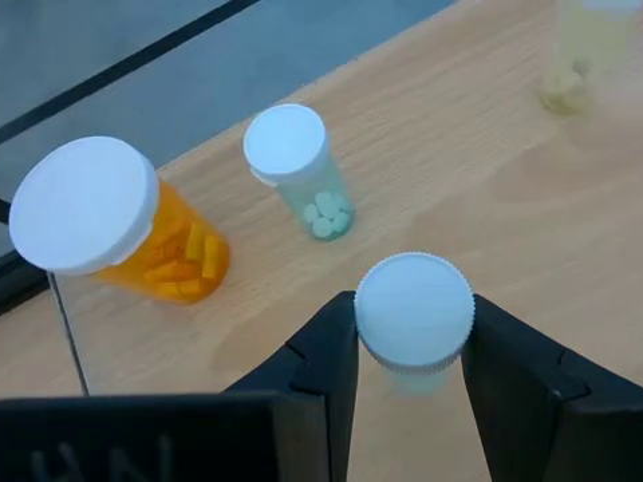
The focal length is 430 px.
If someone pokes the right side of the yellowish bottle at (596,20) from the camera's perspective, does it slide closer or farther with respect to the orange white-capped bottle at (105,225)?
closer
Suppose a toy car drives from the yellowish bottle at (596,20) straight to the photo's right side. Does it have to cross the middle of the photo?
no
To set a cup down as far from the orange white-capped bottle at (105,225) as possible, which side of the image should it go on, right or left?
right
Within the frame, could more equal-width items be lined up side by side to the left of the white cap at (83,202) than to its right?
no
